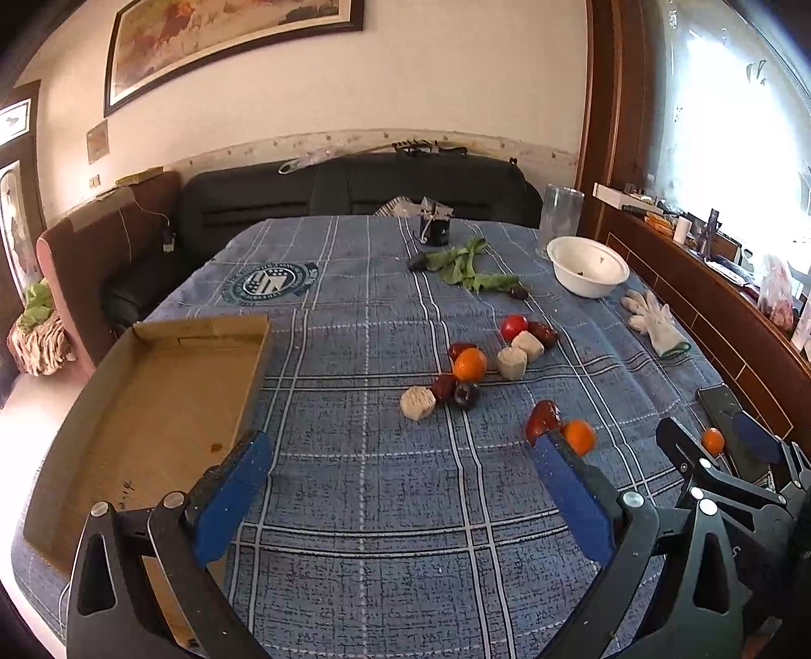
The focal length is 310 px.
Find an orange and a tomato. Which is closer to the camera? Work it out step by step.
Orange: at (471, 362), depth ≈ 27.7 cm
Tomato: at (545, 417), depth ≈ 23.3 cm
Compare the depths: 23.3 < 27.7
Closer to the camera: tomato
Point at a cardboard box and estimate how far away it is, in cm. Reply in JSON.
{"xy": [164, 408], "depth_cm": 23.4}
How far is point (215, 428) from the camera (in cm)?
22.8
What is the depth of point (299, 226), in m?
0.641
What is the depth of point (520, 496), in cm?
20.0
